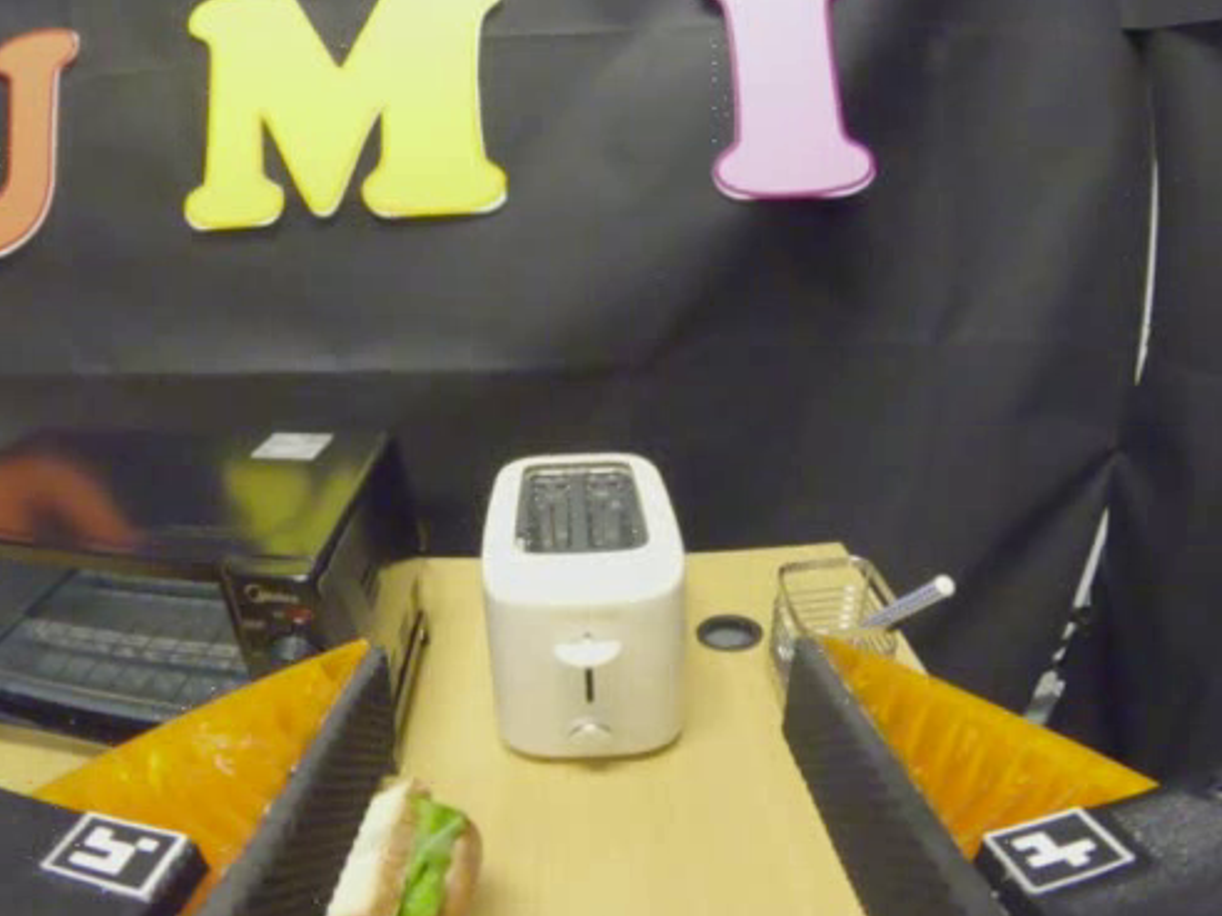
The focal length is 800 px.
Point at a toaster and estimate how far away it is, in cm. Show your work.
Position in the image: (581, 606)
Edges: (485, 610), (684, 603)
Apparent size = sqrt((684 - 485)^2 + (610 - 603)^2) = 199 px
True size ≈ 11.8 cm
Depth = focal length * true size / apparent size = 800 * 11.8 / 199 = 47.4 cm
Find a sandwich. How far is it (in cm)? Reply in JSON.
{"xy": [399, 884], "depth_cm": 23.9}
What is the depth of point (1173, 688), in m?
0.61
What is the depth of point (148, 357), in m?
0.82
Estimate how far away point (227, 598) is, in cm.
38.3
